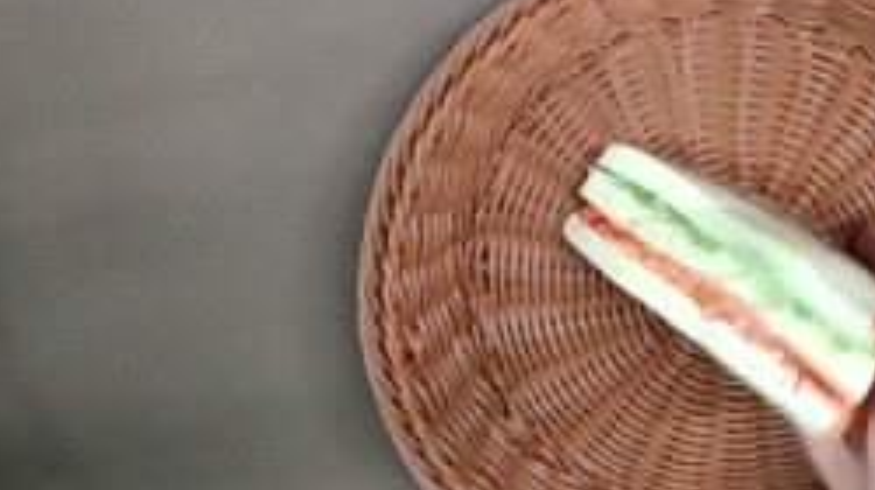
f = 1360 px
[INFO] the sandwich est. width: 6.0 centimeters
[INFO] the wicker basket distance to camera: 55.7 centimeters
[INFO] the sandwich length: 13.7 centimeters
